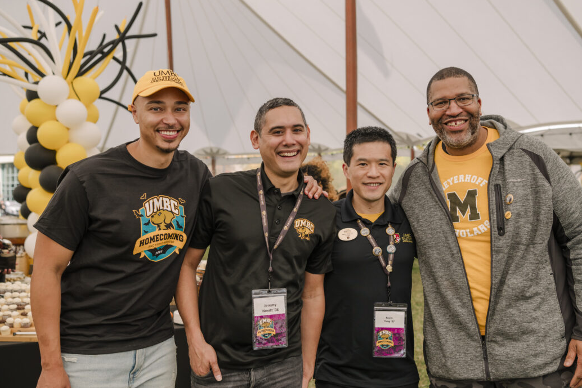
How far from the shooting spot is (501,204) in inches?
60.7

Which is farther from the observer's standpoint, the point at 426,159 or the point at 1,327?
the point at 1,327

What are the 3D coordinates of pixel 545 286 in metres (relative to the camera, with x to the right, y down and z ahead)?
(0.86, 0.31, 1.52)

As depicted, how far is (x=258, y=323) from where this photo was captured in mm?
1470

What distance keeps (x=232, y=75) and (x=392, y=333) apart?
379 inches

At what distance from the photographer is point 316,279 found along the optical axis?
1632mm

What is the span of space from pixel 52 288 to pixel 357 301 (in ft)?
3.23

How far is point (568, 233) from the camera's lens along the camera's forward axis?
1.52m

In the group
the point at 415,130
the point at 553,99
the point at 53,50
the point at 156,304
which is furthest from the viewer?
the point at 415,130

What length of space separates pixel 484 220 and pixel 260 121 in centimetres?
86

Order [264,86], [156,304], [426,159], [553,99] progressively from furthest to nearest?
1. [264,86]
2. [553,99]
3. [426,159]
4. [156,304]

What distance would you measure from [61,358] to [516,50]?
596 centimetres

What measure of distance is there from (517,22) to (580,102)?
1305 millimetres

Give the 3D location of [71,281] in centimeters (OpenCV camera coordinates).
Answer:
(-67, 27, 143)

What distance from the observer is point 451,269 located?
158 centimetres

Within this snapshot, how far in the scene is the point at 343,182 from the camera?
19.2 m

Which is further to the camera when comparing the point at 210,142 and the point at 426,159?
the point at 210,142

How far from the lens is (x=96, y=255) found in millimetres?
1415

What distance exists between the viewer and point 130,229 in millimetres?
1405

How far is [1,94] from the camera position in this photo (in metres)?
9.72

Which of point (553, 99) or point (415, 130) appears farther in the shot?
point (415, 130)

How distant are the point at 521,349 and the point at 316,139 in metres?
9.06

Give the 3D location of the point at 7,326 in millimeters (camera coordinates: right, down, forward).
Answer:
(-1418, 663, 2359)
